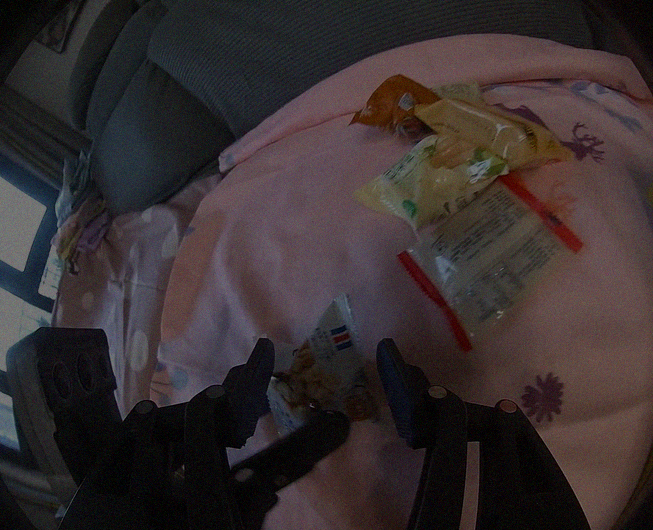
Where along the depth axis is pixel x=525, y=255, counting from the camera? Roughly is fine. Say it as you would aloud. One hundred one millimetres.
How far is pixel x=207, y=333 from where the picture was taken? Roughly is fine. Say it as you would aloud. Two hundred thirty-eight millimetres.
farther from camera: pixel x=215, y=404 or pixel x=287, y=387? Pixel x=287, y=387.
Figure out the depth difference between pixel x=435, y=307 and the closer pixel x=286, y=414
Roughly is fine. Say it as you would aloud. Twenty millimetres.
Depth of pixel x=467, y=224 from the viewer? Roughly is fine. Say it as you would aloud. One hundred twenty-six millimetres.
